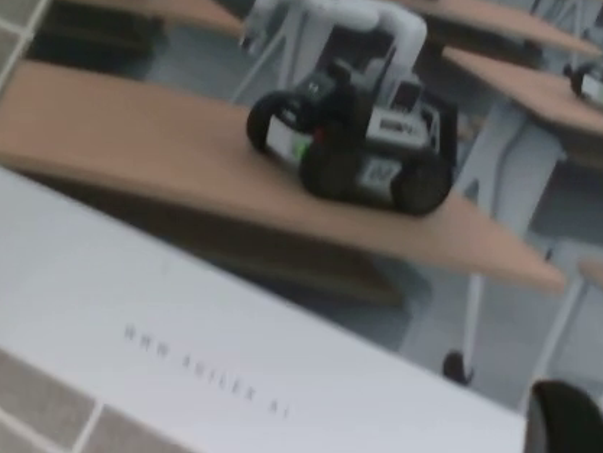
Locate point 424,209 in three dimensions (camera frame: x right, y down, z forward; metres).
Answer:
(0.036, -0.005, 0.257)

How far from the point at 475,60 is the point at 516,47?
0.042ft

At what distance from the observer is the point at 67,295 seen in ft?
0.922

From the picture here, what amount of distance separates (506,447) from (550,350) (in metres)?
0.029

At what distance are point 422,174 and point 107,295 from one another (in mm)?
105

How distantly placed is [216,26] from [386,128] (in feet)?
0.219

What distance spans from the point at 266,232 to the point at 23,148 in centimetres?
8.9

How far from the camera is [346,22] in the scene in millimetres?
273

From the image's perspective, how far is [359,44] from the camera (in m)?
0.270

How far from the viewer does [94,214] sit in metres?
0.282

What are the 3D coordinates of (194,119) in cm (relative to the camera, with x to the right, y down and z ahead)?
(-3.4, -3.4, 27.9)

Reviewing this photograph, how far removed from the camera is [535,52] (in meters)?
0.260

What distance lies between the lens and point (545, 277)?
24.7cm

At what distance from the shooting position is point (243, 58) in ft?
0.914

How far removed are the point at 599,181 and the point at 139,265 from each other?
0.140 meters

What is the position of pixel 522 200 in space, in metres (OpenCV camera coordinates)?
(0.064, -0.008, 0.252)

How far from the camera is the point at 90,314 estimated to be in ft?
0.911

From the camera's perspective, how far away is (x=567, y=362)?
0.241m
